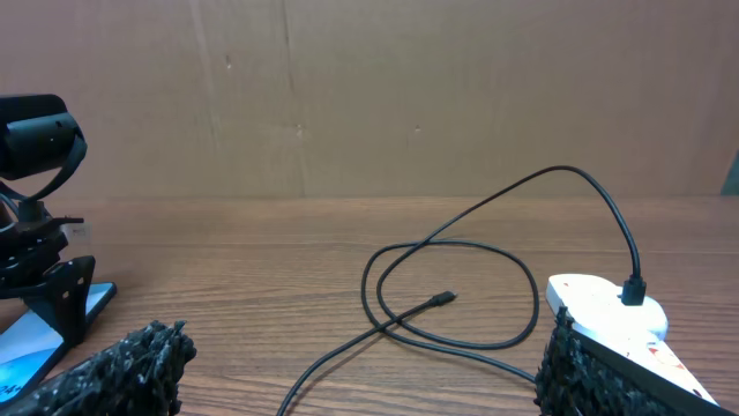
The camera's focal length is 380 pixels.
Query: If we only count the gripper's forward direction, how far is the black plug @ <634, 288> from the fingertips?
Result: 0.159 m
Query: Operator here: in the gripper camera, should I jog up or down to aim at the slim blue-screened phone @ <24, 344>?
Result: Down
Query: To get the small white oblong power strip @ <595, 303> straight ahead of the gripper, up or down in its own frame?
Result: Down
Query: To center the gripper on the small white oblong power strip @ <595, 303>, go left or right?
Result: Right
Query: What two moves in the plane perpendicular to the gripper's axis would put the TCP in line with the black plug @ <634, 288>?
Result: Right: 0.201 m, down: 0.101 m
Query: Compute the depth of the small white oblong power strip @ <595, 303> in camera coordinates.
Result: 0.297 m
